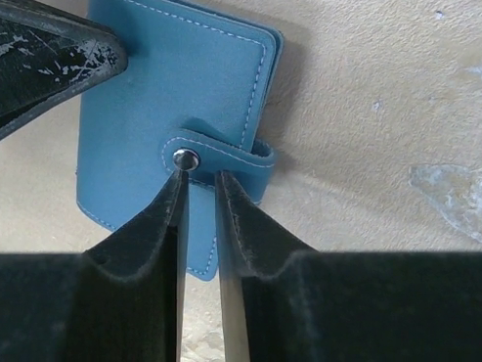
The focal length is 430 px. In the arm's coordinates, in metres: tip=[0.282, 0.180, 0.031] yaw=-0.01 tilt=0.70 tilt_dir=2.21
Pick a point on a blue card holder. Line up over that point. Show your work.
Blue card holder: at (184, 102)
Where the gripper would land: (206, 172)
Error right in the picture ≈ -0.009 m
Error up in the picture ≈ 0.025 m
Picture right, in the arm's axes = (cos(yaw), sin(yaw)) = (cos(-0.01), sin(-0.01)) = (1.000, -0.010)
Picture up, in the arm's axes = (-sin(yaw), cos(yaw)) = (0.010, 1.000)
Move = error right × picture right + error up × picture up = -0.009 × (1.000, -0.010) + 0.025 × (0.010, 1.000) = (-0.009, 0.025) m
New position = tip + move = (0.282, 0.180) + (-0.009, 0.025) = (0.273, 0.205) m
Length of the move = √((-0.009)² + 0.025²) = 0.027 m
Lined up before moving (within 0.02 m)? 0.027 ≥ 0.02, so no
